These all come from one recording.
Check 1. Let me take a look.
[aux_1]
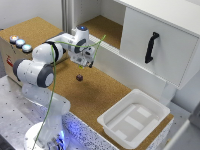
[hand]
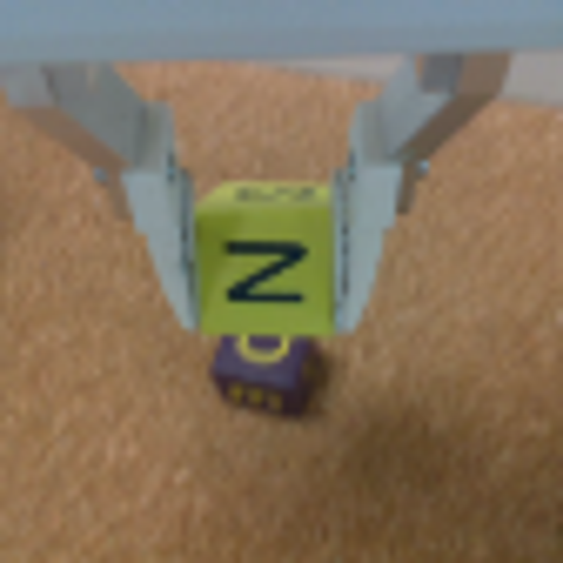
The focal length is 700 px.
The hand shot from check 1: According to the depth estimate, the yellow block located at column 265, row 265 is 7.7 in from the camera.
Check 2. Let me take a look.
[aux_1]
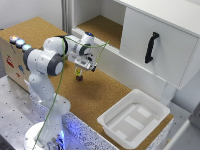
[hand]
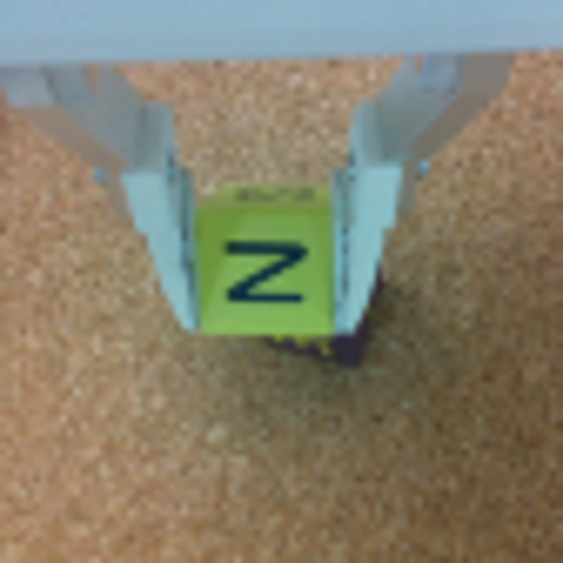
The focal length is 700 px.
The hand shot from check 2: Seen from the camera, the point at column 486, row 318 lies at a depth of 9.4 in.
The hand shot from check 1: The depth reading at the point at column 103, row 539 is 10.9 in.
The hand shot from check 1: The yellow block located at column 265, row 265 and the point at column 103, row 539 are 5.8 in apart.
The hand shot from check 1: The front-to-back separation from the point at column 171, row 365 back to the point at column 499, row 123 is 2.5 in.
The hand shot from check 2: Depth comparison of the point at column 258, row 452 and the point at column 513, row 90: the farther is the point at column 513, row 90.
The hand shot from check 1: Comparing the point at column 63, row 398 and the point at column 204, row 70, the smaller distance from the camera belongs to the point at column 63, row 398.
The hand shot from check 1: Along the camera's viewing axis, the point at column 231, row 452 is 11.5 in out.
